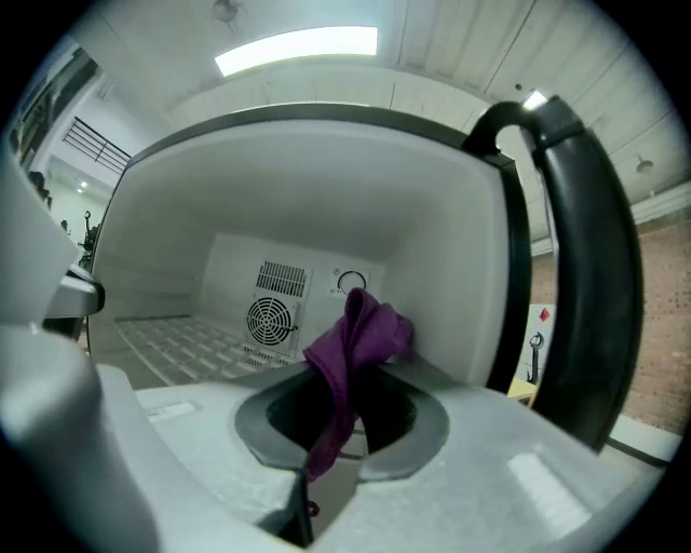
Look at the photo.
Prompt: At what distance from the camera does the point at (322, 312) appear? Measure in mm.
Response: 253 millimetres

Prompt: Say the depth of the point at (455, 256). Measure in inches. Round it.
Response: 3 inches

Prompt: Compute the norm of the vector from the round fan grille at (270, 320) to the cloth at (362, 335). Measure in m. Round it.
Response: 0.21 metres

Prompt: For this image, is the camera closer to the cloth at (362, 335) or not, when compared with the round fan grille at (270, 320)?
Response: Yep

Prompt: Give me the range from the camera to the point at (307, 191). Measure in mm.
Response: 121 millimetres

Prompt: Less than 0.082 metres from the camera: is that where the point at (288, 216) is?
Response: Nope

